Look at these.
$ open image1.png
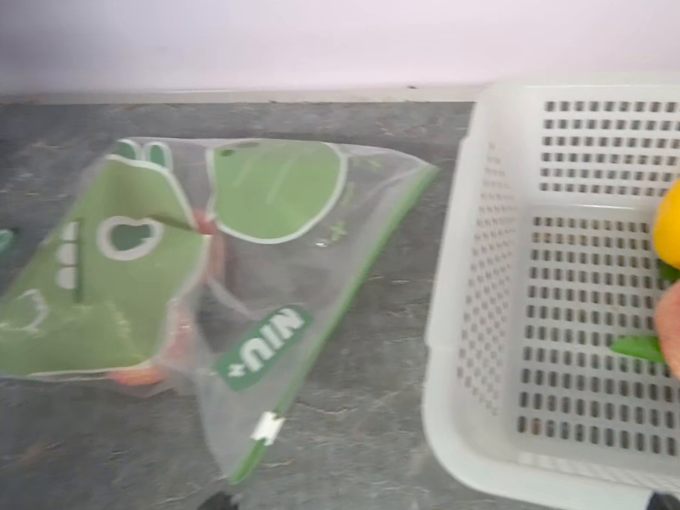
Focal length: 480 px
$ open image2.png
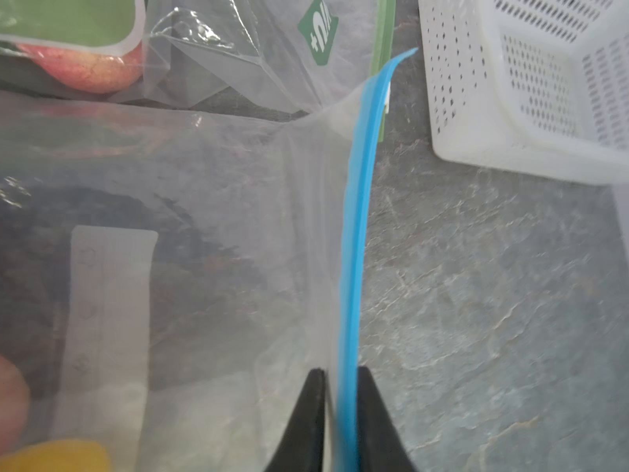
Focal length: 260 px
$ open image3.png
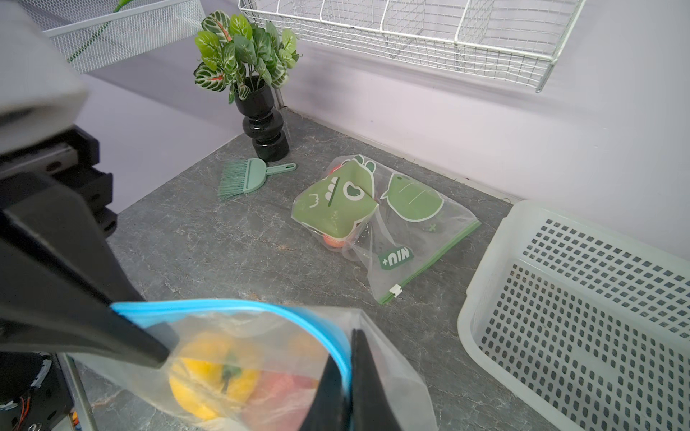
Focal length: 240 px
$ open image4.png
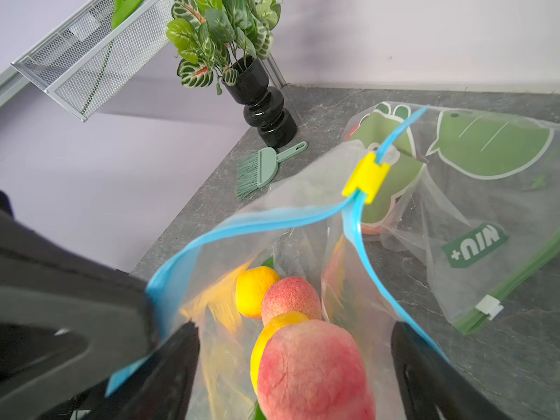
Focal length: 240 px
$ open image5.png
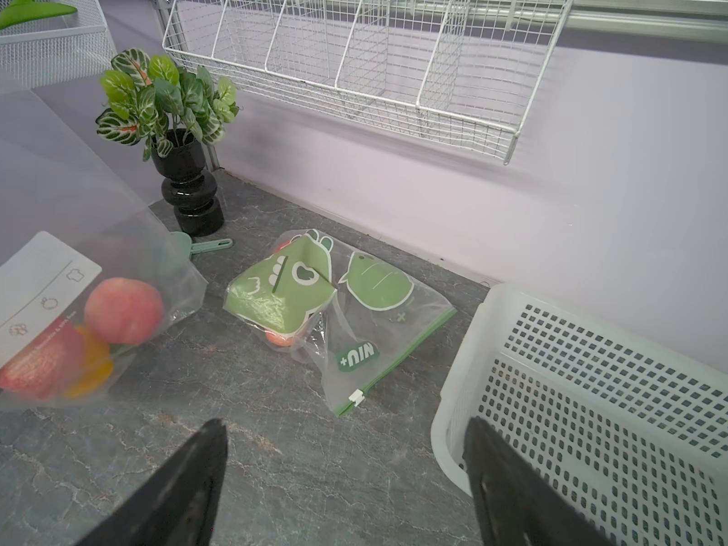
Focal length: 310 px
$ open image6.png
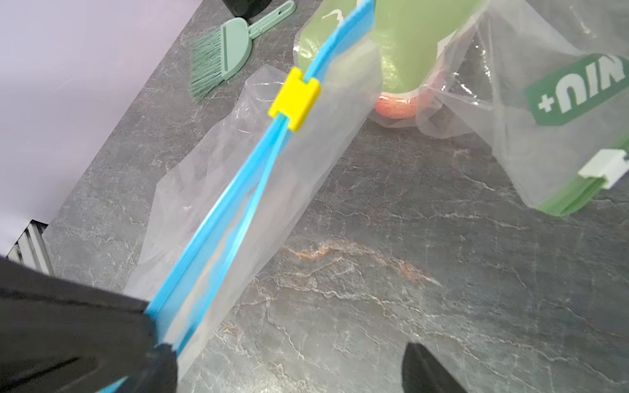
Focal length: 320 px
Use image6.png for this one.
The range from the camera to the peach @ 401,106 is 26.7 cm.
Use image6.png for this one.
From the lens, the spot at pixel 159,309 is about 10.5 cm away.
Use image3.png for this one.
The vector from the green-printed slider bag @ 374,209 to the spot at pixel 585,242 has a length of 31.7 cm.
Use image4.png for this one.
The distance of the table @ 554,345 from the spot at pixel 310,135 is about 48.2 cm.
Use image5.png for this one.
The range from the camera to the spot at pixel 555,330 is 43.8 cm.
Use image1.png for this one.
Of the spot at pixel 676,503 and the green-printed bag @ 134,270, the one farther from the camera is the green-printed bag @ 134,270.
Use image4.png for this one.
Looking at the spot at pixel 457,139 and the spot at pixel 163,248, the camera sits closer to the spot at pixel 457,139.
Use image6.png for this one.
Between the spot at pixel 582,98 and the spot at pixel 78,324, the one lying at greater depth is the spot at pixel 582,98.
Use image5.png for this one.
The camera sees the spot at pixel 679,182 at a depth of 39.2 cm.
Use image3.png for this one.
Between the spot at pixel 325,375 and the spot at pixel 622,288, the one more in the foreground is the spot at pixel 325,375.
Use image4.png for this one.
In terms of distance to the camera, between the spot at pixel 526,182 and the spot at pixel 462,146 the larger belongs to the spot at pixel 462,146.
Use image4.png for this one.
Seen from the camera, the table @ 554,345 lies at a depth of 20.4 cm.
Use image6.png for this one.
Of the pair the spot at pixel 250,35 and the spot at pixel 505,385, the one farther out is the spot at pixel 250,35.
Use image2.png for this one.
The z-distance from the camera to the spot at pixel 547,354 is 26.7 cm.
